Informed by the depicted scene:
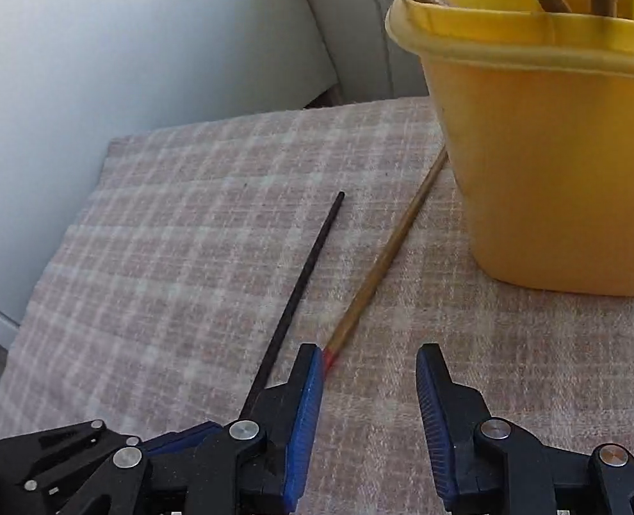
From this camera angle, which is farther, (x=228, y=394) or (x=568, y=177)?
(x=228, y=394)

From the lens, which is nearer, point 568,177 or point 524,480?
point 524,480

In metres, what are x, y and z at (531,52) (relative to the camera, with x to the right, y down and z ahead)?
(0.045, -0.045, 0.068)

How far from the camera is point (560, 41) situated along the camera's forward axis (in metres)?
0.063

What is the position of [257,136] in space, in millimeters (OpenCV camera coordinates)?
(-53, -103, 326)

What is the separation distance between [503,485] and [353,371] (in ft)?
0.415

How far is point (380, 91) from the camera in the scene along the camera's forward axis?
1.712 ft

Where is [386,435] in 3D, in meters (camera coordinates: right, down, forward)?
(0.029, 0.078, 0.159)

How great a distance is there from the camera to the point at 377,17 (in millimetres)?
405

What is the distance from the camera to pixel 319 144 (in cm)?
28.8

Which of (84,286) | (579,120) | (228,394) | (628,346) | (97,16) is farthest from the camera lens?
(97,16)

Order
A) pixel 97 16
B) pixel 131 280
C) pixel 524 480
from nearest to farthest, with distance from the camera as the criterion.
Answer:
pixel 524 480
pixel 131 280
pixel 97 16

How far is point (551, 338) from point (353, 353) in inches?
3.73

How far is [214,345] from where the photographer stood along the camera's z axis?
0.726ft

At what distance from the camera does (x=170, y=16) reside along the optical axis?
38.8 centimetres

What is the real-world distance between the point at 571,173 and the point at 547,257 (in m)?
0.055

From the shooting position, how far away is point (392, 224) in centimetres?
22.2

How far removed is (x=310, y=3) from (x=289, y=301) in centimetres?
46.8

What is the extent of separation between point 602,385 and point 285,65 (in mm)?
544

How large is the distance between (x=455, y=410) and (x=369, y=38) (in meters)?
0.486

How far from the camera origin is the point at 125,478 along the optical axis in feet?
0.208

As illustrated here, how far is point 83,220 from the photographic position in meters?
0.374

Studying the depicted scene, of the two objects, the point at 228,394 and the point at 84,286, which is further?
the point at 84,286
